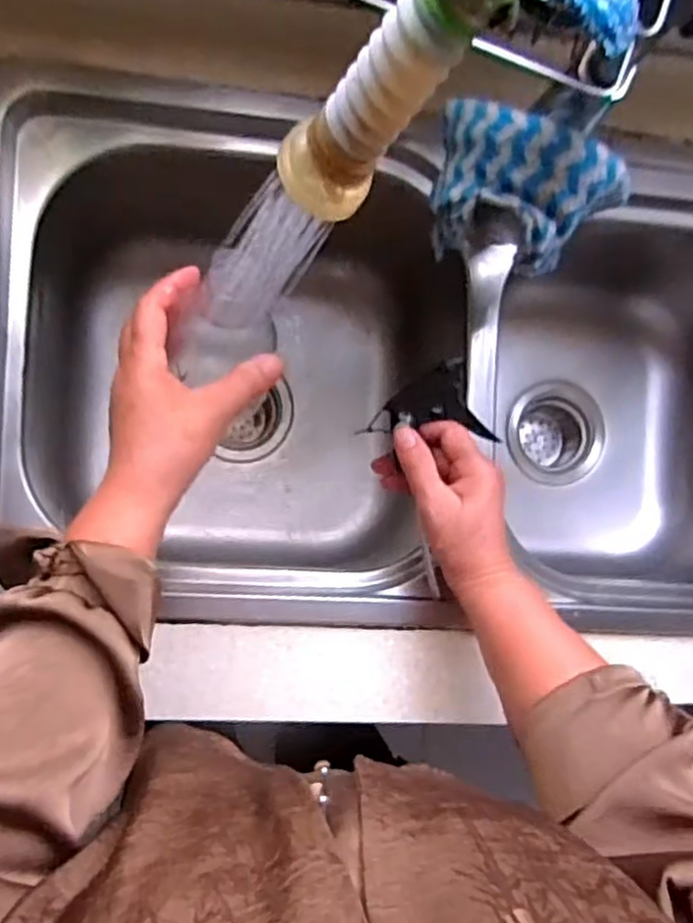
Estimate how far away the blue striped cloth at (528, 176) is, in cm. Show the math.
Endpoints: (430, 194), (628, 194)
Physical size ~ 13.1 cm
Size in pixels = 628 - 430 = 198 px
Focal length ~ 690 px
Depth = focal length * physical size / size in pixels = 690 * 13.1 / 198 = 45.7 cm
